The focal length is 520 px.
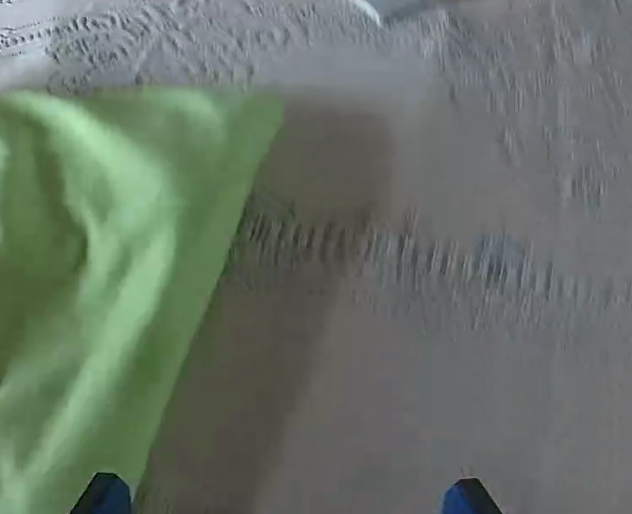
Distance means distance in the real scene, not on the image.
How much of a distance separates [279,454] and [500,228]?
0.388 feet

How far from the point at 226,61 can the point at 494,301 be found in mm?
178

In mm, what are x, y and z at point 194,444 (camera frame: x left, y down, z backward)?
(42, 65, -170)

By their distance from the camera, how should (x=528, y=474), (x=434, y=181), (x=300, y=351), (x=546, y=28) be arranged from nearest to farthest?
(x=528, y=474) < (x=300, y=351) < (x=434, y=181) < (x=546, y=28)

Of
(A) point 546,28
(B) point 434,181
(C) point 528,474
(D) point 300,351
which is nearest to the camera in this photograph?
(C) point 528,474

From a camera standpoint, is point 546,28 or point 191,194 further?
point 546,28

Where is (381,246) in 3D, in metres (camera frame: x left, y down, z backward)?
(-0.025, -0.004, -0.197)

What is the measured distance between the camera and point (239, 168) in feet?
0.687

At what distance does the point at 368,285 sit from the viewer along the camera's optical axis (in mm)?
191

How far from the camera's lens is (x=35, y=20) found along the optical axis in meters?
0.321

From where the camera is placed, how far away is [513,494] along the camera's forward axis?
151 mm

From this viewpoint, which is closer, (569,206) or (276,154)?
(569,206)

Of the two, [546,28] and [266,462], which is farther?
[546,28]

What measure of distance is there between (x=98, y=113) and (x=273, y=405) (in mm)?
161

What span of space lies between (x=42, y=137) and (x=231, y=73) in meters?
0.100

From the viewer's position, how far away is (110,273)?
0.202 m

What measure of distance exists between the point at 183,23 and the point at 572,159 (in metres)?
0.221

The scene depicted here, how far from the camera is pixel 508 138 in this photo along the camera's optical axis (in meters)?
0.215

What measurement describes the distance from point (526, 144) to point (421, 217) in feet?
0.206

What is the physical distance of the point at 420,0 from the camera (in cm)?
26.2

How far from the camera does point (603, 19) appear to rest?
25.1 cm

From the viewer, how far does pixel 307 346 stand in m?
0.182

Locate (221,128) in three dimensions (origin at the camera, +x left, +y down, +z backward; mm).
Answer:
(40, -56, -220)
